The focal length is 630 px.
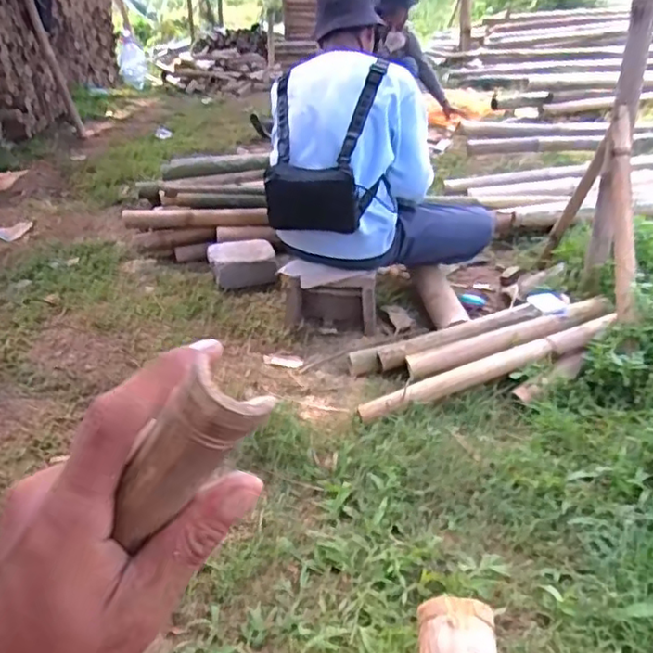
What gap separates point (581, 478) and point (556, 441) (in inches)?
3.98

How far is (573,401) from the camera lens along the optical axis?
1.337 m

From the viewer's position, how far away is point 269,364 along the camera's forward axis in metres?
1.649

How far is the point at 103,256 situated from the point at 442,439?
63.23 inches

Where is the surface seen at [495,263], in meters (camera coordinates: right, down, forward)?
(0.577, -0.213, 2.151)

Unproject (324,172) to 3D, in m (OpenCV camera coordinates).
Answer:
(-0.006, -0.392, 1.612)

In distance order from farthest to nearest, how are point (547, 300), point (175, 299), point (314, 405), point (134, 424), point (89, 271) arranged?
point (89, 271)
point (175, 299)
point (547, 300)
point (314, 405)
point (134, 424)

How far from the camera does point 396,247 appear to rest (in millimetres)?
1737

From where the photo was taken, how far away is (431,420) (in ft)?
4.351

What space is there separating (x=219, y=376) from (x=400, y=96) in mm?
852

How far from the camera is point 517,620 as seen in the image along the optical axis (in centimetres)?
92.7

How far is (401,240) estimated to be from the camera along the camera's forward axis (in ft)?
5.704

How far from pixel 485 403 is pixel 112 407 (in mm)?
1231

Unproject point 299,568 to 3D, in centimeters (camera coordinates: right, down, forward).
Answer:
(-4.4, 39.2, 102.5)

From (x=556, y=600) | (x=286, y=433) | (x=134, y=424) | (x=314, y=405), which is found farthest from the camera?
(x=314, y=405)

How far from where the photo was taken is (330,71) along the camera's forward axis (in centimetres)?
162.6

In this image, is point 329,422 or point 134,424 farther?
point 329,422

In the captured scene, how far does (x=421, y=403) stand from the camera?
1362 millimetres

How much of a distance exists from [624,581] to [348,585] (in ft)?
1.349

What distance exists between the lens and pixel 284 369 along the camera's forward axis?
5.316 ft

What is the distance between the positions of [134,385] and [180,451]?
0.037m

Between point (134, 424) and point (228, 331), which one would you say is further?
point (228, 331)

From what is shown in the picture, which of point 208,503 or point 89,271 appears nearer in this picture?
point 208,503
